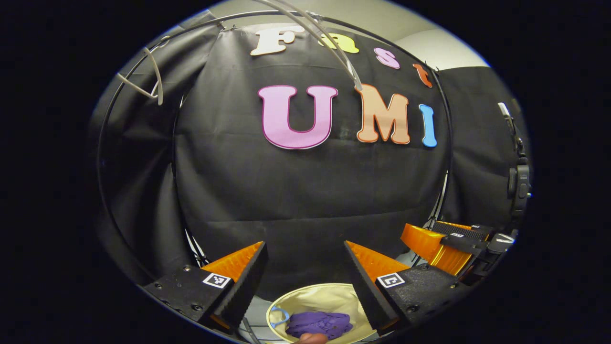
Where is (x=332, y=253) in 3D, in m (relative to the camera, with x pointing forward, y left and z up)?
(0.597, -0.126, -0.412)

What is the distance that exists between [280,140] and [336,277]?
847 millimetres

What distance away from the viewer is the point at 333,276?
0.653 m

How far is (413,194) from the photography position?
1.843 feet

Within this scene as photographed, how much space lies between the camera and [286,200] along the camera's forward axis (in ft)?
1.695

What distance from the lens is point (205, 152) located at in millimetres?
421

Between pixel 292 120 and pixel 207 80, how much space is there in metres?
0.413

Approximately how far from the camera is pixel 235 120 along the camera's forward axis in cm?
44.7

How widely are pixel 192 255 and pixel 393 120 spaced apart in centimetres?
102.4

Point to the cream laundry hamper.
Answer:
[329,299]

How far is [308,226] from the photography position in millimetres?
555

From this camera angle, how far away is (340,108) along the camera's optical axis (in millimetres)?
497

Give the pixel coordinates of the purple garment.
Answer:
[319, 324]

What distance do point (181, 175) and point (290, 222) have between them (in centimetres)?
45.0

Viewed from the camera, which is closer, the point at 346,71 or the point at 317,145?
the point at 346,71

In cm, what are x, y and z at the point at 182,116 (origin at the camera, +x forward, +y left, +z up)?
(37.4, 44.1, 23.4)

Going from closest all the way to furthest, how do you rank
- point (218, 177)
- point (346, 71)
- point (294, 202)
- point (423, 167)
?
point (346, 71), point (218, 177), point (294, 202), point (423, 167)

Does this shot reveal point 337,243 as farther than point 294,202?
Yes

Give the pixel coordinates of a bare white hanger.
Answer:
(324,38)

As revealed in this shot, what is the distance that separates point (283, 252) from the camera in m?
0.554
